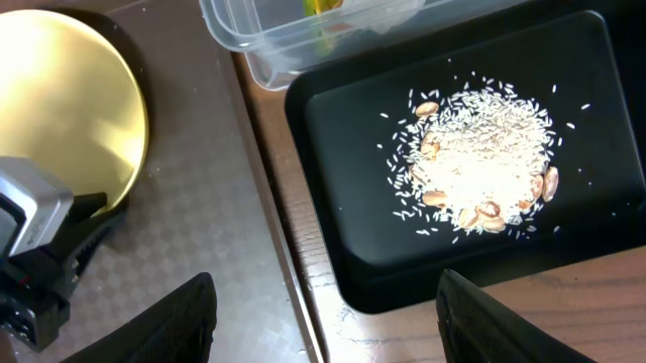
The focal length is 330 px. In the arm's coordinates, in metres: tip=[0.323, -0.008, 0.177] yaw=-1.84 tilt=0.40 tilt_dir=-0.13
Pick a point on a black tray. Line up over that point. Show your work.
Black tray: at (539, 45)
Going straight down, the gripper lands at: (333, 214)
Offset right in the picture ≈ 0.164 m
Offset up in the picture ≈ 0.139 m
Picture right, in the arm's axes = (cos(yaw), sin(yaw)) = (cos(-1.84), sin(-1.84)) = (-0.266, -0.964)
Picture up, in the arm's axes = (-sin(yaw), cos(yaw)) = (0.964, -0.266)
Move = offset right · picture right + offset up · picture up = 0.164 · (-0.266, -0.964) + 0.139 · (0.964, -0.266) = (0.090, -0.195) m
Target = tip + move = (0.323, -0.008) + (0.090, -0.195) = (0.413, -0.203) m
Distance to move = √(0.090² + (-0.195)²) = 0.215 m
Lined up to begin with (within 0.02 m)? 0.215 ≥ 0.02, so no
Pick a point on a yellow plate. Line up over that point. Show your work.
Yellow plate: at (73, 107)
Going straight down, the gripper lands at: (333, 214)
Offset right in the picture ≈ -0.231 m
Offset up in the picture ≈ 0.093 m
Picture right, in the arm's axes = (cos(yaw), sin(yaw)) = (cos(-1.84), sin(-1.84)) = (-0.266, -0.964)
Picture up, in the arm's axes = (-sin(yaw), cos(yaw)) = (0.964, -0.266)
Move = offset right · picture right + offset up · picture up = -0.231 · (-0.266, -0.964) + 0.093 · (0.964, -0.266) = (0.151, 0.198) m
Target = tip + move = (0.323, -0.008) + (0.151, 0.198) = (0.474, 0.190) m
Distance to move = √(0.151² + 0.198²) = 0.249 m
Lined up to begin with (within 0.02 m)? 0.249 ≥ 0.02, so no
